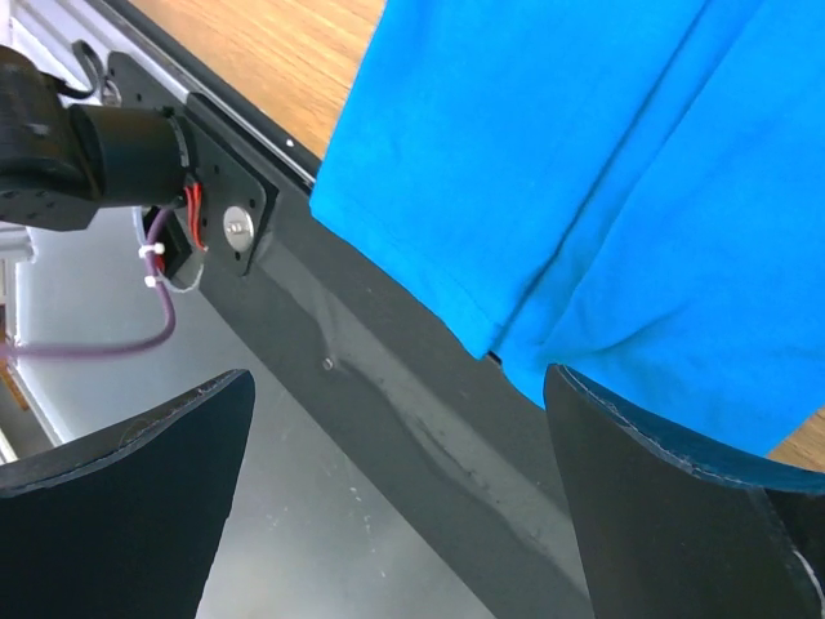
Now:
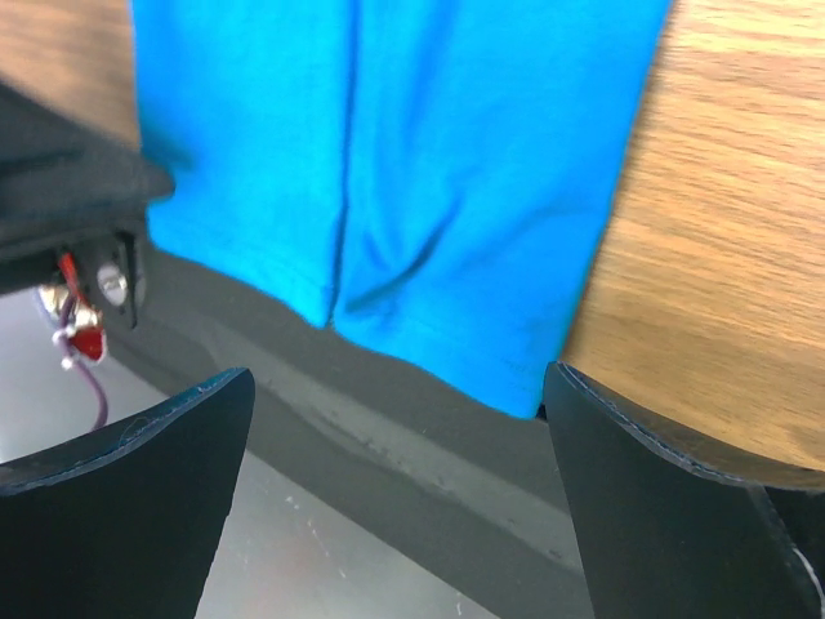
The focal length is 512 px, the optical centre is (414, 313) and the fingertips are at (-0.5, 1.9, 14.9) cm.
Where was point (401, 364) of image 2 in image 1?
[544, 417]
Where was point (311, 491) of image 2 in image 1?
[382, 492]
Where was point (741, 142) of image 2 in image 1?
out of view
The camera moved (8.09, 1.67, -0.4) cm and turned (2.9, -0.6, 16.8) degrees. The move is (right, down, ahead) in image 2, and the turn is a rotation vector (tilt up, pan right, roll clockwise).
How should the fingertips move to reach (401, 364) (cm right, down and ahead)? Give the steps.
Match in image 1: (544, 417)
Lens distortion: small
Without the rotation = (544, 417) rotated by (-2.9, 0.6, -16.8) degrees = (580, 401)
Shift in x = 580 − 401 = 179 px
Pixels from centre = 580 − 414 = 166 px
Depth = (focal length × move right − pixels from centre × move ahead) / shift = (512 × 8.09 − 166 × (-0.4)) / 179 = (4142.08 − (-66.4)) / 179 = 4208.48 / 179 = 23.5 cm
Right of the camera = (x − centre x) × depth / focal length = (401 − 414) × 23.5 / 512 = -0.6 cm
Down from the camera = (y − centre y) × depth / focal length = (364 − 313) × 23.5 / 512 = 2.3 cm
Offset = (right, down, depth) − fingertips = (-0.6, 2.3, 23.5) − (-0.5, 1.9, 14.9) = (-0.1, 0.4, 8.6) cm
Between the fingers? no
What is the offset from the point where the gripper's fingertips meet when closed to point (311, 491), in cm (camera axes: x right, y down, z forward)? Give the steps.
Match in image 1: (382, 492)
Lens distortion: small
Without the rotation = (382, 492) rotated by (-2.9, 0.6, -16.8) degrees = (445, 522)
Shift in x = 445 − 311 = 134 px
Pixels from centre = 445 − 414 = 31 px
Depth = (focal length × move right − pixels from centre × move ahead) / shift = (512 × 8.09 − 31 × (-0.4)) / 134 = (4142.08 − (-12.4)) / 134 = 4154.48 / 134 = 31.0 cm
Right of the camera = (x − centre x) × depth / focal length = (311 − 414) × 31.0 / 512 = -6.2 cm
Down from the camera = (y − centre y) × depth / focal length = (491 − 313) × 31.0 / 512 = 10.8 cm
Offset = (right, down, depth) − fingertips = (-6.2, 10.8, 31.0) − (-0.5, 1.9, 14.9) = (-5.7, 8.9, 16.1) cm
Between the fingers? no
